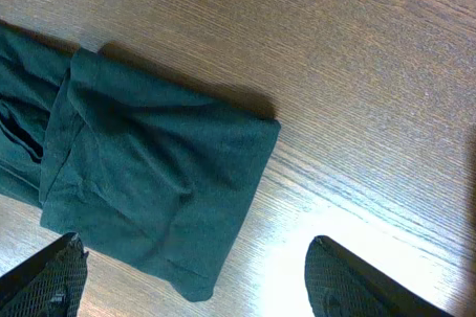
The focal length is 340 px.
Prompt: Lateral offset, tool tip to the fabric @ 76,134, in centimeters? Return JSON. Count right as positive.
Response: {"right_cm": -11.4}

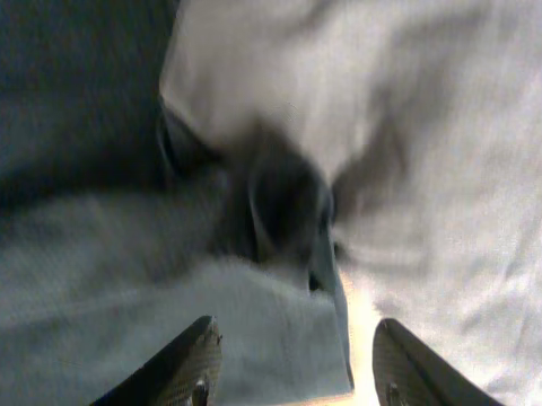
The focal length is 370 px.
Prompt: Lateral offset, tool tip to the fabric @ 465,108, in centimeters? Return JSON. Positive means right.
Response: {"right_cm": 4.3}

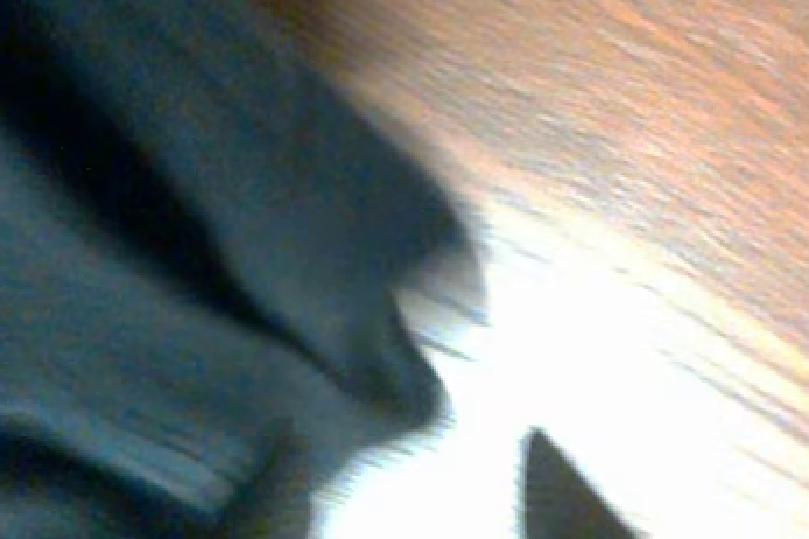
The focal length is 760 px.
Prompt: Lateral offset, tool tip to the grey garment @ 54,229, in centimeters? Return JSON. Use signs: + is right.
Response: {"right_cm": -5.9}

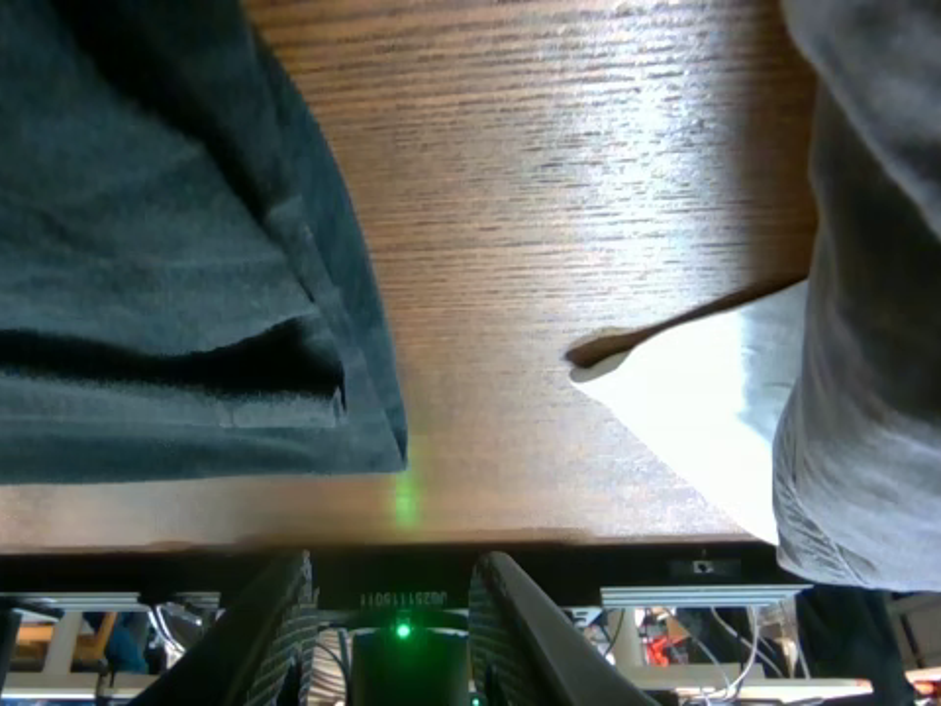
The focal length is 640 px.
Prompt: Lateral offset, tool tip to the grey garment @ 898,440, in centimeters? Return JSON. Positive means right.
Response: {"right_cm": 6.5}

